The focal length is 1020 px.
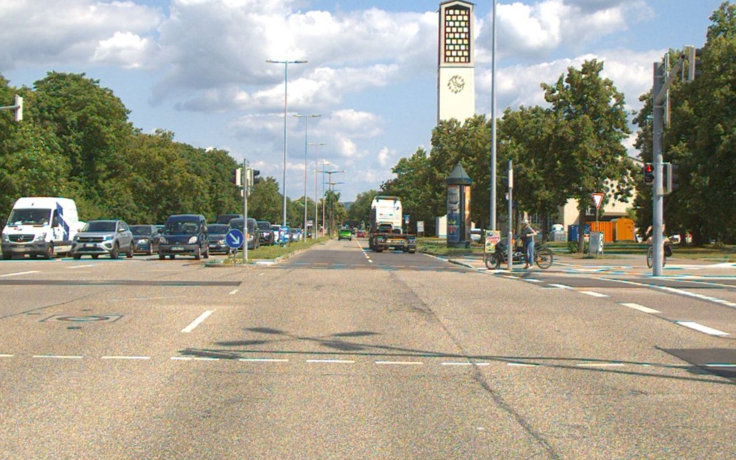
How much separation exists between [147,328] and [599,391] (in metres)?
6.16

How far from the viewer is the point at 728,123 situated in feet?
180

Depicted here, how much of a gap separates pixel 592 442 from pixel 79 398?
13.2 feet

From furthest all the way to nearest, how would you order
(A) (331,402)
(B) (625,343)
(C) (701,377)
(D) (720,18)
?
(D) (720,18) > (B) (625,343) > (C) (701,377) > (A) (331,402)

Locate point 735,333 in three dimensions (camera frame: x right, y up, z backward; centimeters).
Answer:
(471, -126, -1315)

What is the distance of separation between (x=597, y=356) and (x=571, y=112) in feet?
149

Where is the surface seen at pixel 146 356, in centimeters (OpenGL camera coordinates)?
(-228, -125, -1048)

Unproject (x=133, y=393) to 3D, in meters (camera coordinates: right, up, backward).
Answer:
(-1.93, -1.29, -8.37)

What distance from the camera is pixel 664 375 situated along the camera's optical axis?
9861 millimetres

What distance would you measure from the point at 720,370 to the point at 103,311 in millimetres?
8828

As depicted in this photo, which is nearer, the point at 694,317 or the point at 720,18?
the point at 694,317

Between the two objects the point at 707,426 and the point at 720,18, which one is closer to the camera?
the point at 707,426

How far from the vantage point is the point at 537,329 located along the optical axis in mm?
13535

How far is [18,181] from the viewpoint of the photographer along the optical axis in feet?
259

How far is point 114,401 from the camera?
8.08 meters

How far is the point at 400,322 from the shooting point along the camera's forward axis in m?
14.2

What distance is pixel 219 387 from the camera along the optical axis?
8.86 m

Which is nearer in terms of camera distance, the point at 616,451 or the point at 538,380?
the point at 616,451

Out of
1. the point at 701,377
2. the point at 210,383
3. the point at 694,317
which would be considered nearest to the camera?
the point at 210,383

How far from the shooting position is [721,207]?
181 ft

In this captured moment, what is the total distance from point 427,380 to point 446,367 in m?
0.90

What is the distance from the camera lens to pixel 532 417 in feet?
25.8

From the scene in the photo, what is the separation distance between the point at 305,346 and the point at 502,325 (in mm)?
3707
